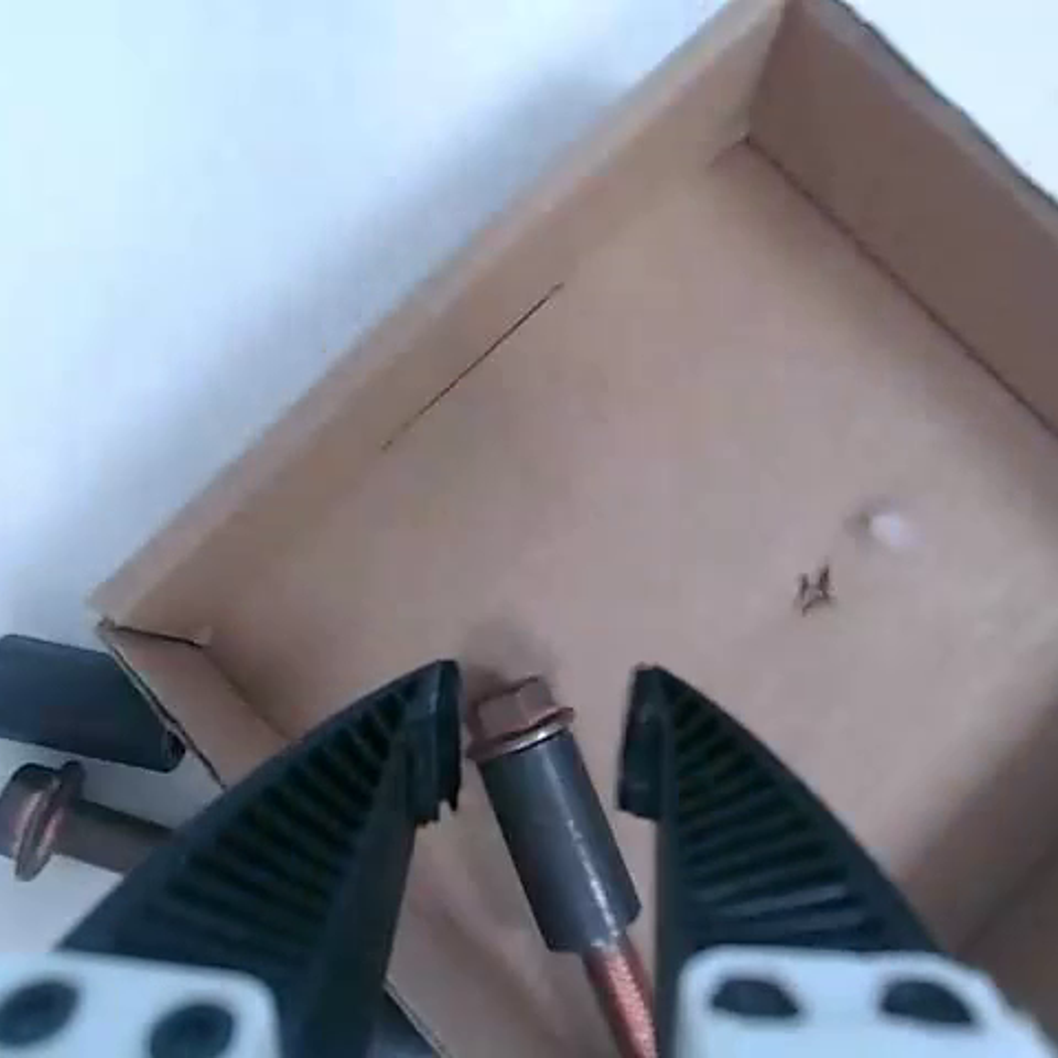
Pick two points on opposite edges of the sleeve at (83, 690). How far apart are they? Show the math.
Actual size ≈ 1.8 cm
Edge pixels: (70, 755), (92, 651)
Apparent size = sqrt((92 - 70)^2 + (755 - 651)^2) = 106 px
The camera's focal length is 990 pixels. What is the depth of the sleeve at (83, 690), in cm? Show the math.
Depth = focal length * actual size / apparent size = 990 * 1.8 / 106 = 16.8 cm
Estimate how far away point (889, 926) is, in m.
0.084
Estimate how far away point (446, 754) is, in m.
0.127
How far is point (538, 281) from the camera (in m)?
0.195
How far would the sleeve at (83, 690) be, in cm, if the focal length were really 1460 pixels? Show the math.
Depth = focal length * actual size / apparent size = 1460 * 1.8 / 106 = 24.8 cm
